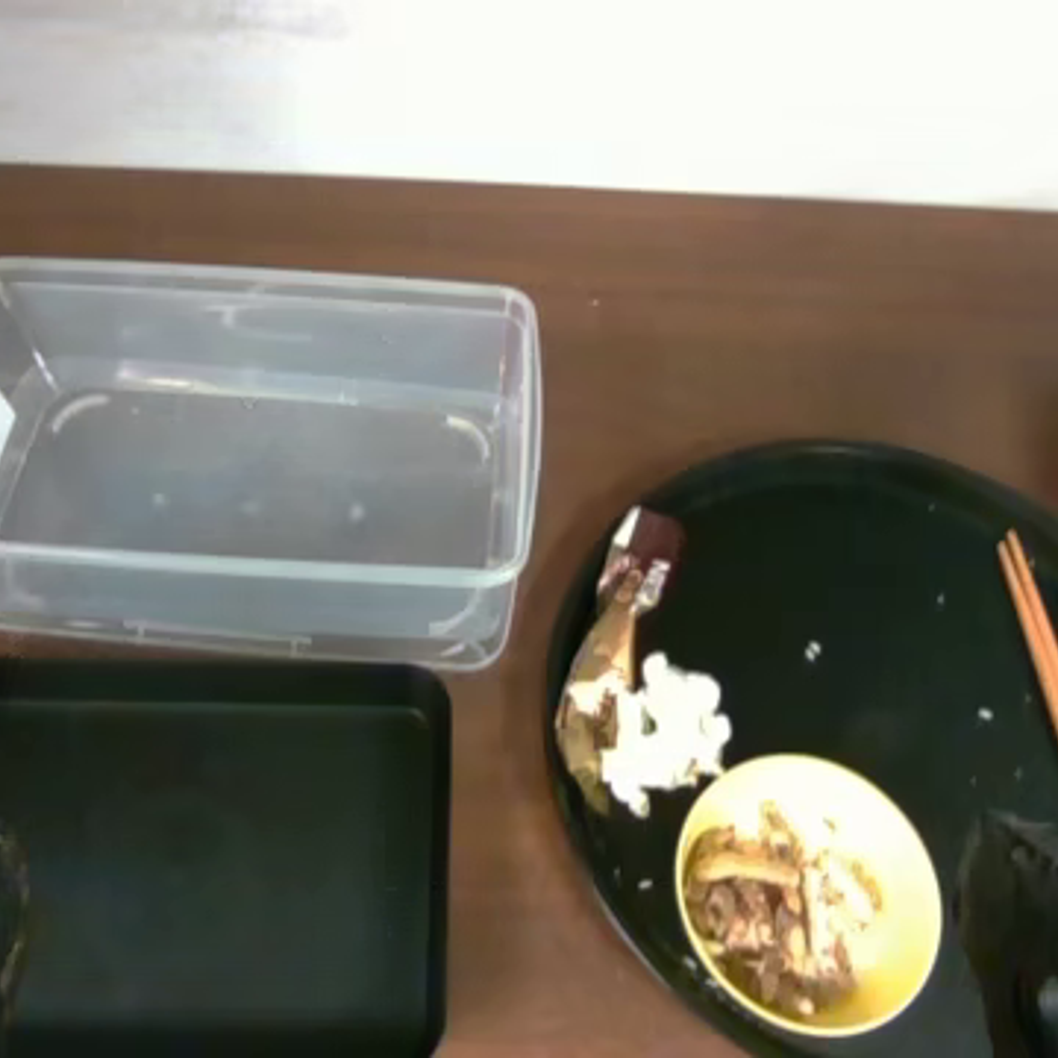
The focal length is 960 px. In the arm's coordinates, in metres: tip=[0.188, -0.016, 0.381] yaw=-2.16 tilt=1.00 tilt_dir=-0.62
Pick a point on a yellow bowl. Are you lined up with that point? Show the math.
Yellow bowl: pixel (815, 792)
Going straight down, the gripper lands at: (453, 1048)
Error right in the picture ≈ 0.170 m
Error up in the picture ≈ 0.110 m
Picture right, in the arm's axes = (cos(yaw), sin(yaw)) = (cos(-2.16), sin(-2.16)) = (-0.556, -0.831)
Picture up, in the arm's axes = (-sin(yaw), cos(yaw)) = (0.831, -0.556)
Move = error right × picture right + error up × picture up = 0.170 × (-0.556, -0.831) + 0.110 × (0.831, -0.556) = (-0.003, -0.202) m
New position = tip + move = (0.188, -0.016) + (-0.003, -0.202) = (0.185, -0.218) m
Distance to move = √((-0.003)² + (-0.202)²) = 0.202 m
Lined up (within 0.02 m)? 0.202 ≥ 0.02, so no
